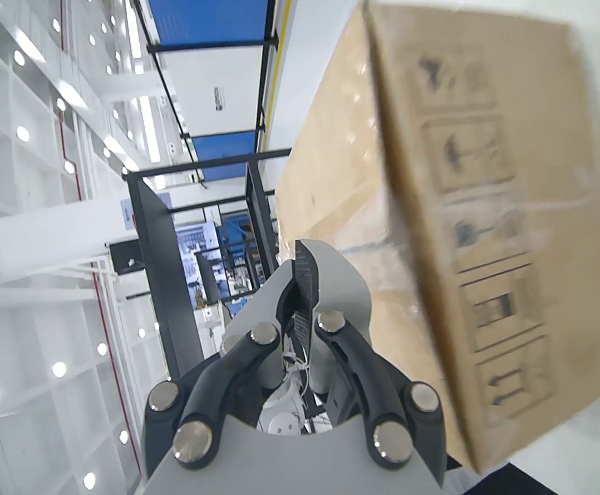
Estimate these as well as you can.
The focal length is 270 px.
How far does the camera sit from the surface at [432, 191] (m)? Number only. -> 0.132
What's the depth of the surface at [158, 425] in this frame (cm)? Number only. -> 6.2
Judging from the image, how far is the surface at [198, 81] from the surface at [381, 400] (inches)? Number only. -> 130.8
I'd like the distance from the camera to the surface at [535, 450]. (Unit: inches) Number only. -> 10.5
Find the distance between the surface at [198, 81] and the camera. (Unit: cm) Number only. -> 270.1
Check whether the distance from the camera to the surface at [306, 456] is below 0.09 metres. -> Yes.
